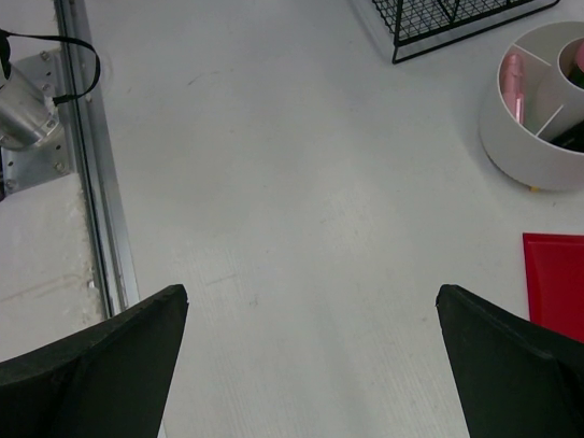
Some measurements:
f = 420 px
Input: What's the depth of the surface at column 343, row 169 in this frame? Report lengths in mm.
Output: I'd say 470 mm.
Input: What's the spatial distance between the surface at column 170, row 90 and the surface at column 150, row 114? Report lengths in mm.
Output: I'd say 40 mm.
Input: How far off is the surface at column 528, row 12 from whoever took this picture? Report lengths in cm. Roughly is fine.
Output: About 51 cm.
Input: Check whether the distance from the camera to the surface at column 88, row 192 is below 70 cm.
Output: yep
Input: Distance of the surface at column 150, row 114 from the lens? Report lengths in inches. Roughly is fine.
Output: Close to 21 in.
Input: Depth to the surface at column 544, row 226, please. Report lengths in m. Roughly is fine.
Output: Maybe 0.41 m.
